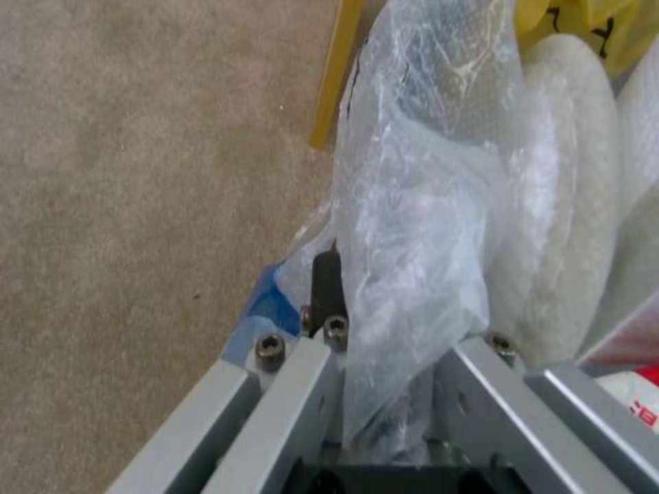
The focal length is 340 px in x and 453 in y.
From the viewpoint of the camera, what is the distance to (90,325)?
360 mm

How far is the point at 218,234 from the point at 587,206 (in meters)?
0.404

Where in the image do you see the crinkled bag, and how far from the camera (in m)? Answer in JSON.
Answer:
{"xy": [411, 226], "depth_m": 0.097}

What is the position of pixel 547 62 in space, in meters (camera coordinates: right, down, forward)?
(0.087, -0.056, 0.133)

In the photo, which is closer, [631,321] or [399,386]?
[399,386]

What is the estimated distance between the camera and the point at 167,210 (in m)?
0.439

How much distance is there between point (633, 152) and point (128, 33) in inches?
26.04

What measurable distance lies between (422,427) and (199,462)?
0.198 feet

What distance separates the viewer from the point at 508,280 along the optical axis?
0.405 ft

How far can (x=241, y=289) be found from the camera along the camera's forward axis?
0.423 meters

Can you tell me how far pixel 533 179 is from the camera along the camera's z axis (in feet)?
0.400

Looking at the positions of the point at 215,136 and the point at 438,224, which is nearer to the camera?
the point at 438,224

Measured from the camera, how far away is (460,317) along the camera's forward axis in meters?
0.089

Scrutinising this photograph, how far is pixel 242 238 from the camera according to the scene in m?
0.452

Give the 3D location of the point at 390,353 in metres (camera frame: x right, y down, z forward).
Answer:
(0.016, 0.021, 0.088)

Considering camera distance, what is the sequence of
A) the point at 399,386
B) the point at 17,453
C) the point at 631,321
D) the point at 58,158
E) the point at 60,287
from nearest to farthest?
the point at 399,386, the point at 631,321, the point at 17,453, the point at 60,287, the point at 58,158

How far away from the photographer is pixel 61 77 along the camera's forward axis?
482 mm

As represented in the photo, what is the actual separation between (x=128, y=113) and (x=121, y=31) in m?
0.146
